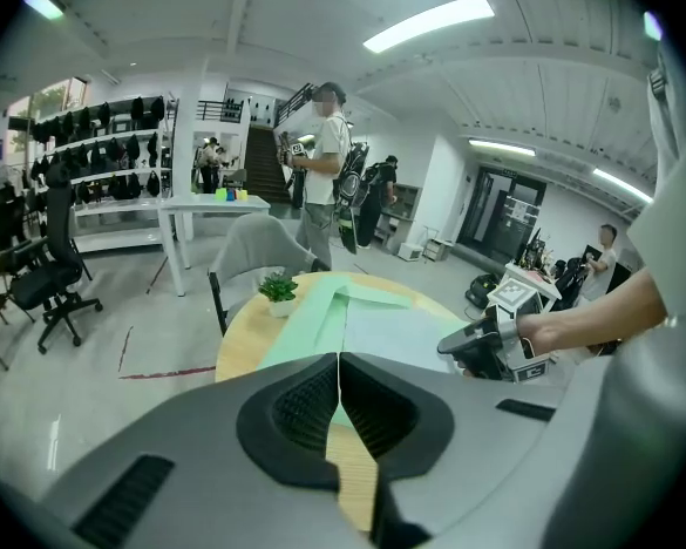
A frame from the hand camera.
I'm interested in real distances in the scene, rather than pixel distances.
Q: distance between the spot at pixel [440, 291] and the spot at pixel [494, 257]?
Around 316.2 centimetres.
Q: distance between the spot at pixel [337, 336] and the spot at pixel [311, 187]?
Around 108.0 centimetres.
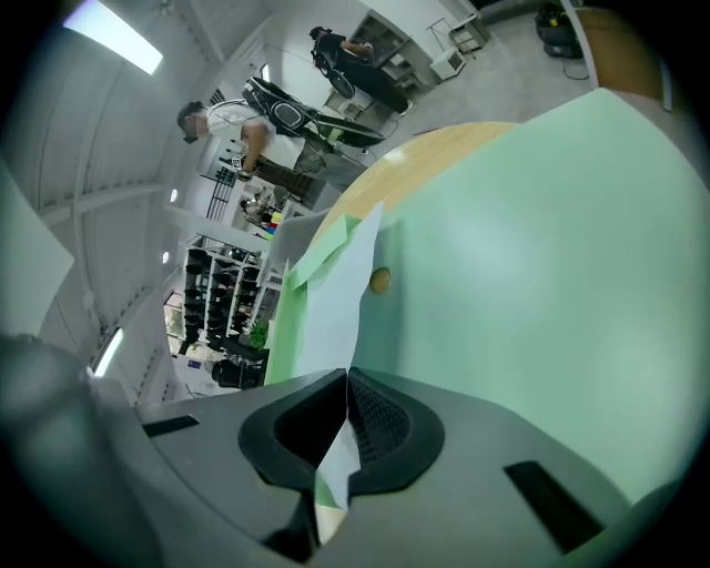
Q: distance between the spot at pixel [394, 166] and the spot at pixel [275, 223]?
Around 147.3 centimetres.
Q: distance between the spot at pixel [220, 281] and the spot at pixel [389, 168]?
Around 274.9 centimetres.
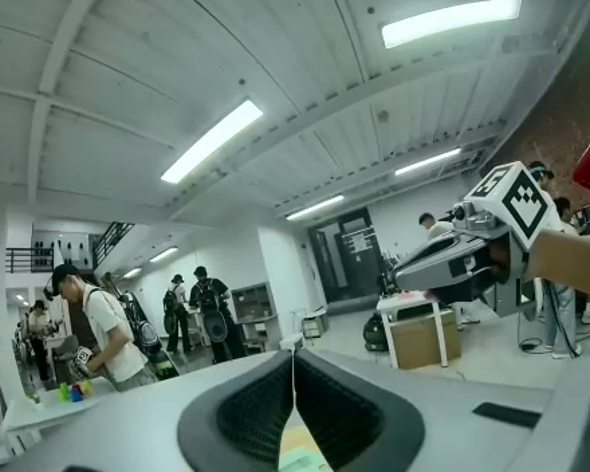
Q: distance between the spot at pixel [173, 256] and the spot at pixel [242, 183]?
Around 303.7 centimetres.
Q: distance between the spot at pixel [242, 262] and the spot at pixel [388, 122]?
Around 330.3 centimetres.
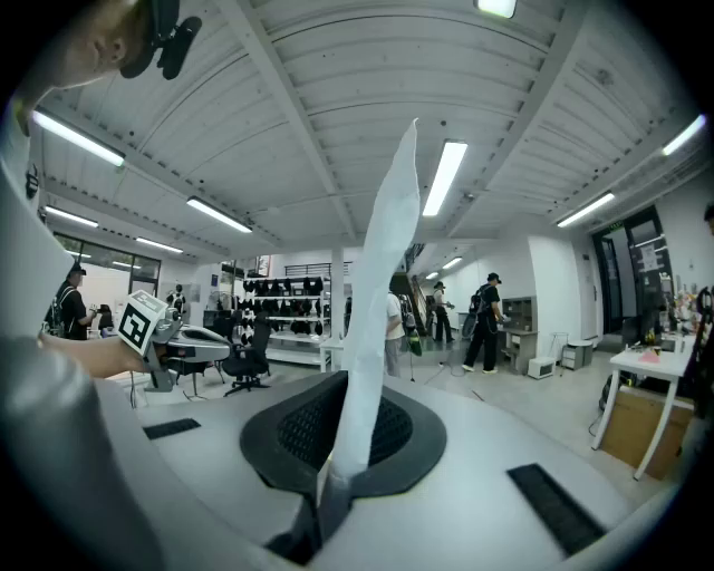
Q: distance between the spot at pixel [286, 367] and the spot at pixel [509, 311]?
Around 455.7 centimetres.
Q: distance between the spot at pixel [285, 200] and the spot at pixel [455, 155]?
Around 234.3 centimetres.
